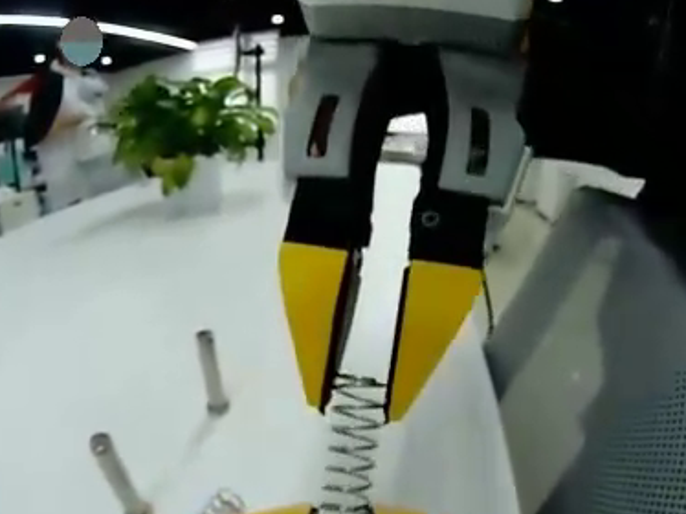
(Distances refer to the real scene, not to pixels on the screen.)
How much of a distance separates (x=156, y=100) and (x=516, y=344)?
741 millimetres

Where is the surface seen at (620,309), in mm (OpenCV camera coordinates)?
(167, 24, 190)

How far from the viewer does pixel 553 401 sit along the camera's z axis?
0.725 feet

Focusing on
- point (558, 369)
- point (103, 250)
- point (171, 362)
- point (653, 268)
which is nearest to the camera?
point (653, 268)

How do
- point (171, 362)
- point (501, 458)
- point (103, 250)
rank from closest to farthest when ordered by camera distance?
point (501, 458) < point (171, 362) < point (103, 250)

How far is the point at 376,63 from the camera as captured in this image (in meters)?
0.129

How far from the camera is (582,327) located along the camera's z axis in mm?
220

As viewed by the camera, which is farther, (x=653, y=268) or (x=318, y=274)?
(x=653, y=268)

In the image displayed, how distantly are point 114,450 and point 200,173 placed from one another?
73.1 centimetres

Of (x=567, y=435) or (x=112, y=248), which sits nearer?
(x=567, y=435)

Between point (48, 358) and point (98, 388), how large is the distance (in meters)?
0.094

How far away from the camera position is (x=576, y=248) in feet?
0.818

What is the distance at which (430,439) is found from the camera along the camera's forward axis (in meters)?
0.219

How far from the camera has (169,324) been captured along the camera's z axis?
0.353m

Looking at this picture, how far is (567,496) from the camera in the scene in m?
0.164

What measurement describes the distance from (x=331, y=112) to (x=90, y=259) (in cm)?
60.6

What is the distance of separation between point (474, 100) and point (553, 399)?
20.4 cm

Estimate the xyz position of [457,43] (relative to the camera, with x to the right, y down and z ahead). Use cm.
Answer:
(4.0, -7.9, 12.1)

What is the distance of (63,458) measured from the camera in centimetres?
17.8

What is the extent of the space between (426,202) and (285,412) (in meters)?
0.186

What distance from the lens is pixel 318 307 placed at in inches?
4.25

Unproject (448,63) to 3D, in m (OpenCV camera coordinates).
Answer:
(0.036, -0.071, 0.124)

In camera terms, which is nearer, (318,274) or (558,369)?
(318,274)
